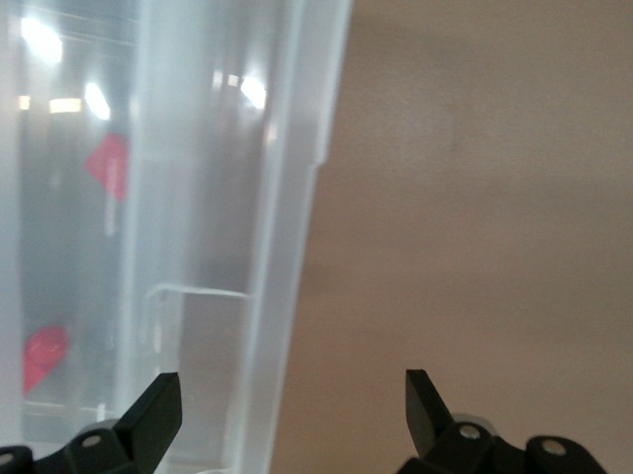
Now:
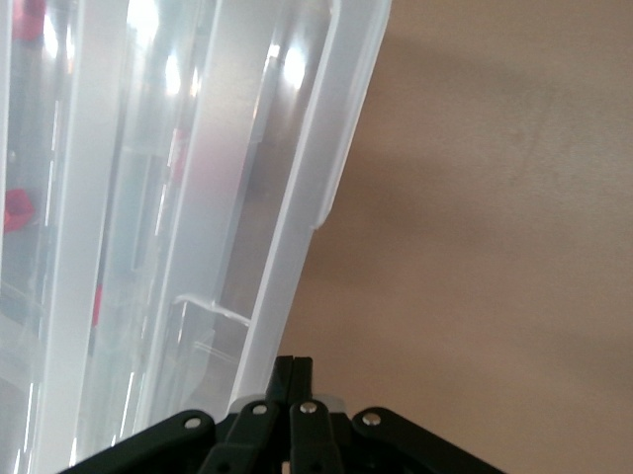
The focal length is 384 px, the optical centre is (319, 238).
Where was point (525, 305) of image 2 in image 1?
[481, 256]
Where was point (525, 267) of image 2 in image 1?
[476, 222]
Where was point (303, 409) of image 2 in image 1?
on the gripper
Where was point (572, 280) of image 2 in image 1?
[512, 226]
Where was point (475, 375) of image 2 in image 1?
[449, 328]
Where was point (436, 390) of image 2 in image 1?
[419, 352]
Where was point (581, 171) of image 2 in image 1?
[507, 131]
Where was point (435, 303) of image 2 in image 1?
[407, 273]
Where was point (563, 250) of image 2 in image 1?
[503, 201]
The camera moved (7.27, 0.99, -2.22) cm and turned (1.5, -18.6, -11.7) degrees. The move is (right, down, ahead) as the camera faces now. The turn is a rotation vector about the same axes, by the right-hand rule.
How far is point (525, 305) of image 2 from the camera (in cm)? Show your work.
Match in image 1: (481, 256)
Lens distortion: small
With the camera's turn undone = (481, 256) rotated by (-1.5, 18.6, 11.7) degrees = (648, 326)
Parallax in x = 648 - 525 = 123 px
Pixels from centre = 648 - 319 = 329 px
Depth = (focal length × move right - pixels from centre × move ahead) / parallax = (384 × 7.27 - 329 × (-2.22)) / 123 = (2791.68 - (-730.38)) / 123 = 3522.06 / 123 = 28.6 cm
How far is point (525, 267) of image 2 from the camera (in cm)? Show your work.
Match in image 1: (476, 222)
Lens distortion: small
With the camera's turn undone = (476, 222) rotated by (-1.5, 18.6, 11.7) degrees = (649, 284)
Parallax in x = 649 - 525 = 124 px
Pixels from centre = 649 - 319 = 330 px
Depth = (focal length × move right - pixels from centre × move ahead) / parallax = (384 × 7.27 - 330 × (-2.22)) / 124 = (2791.68 - (-732.6)) / 124 = 3524.28 / 124 = 28.4 cm
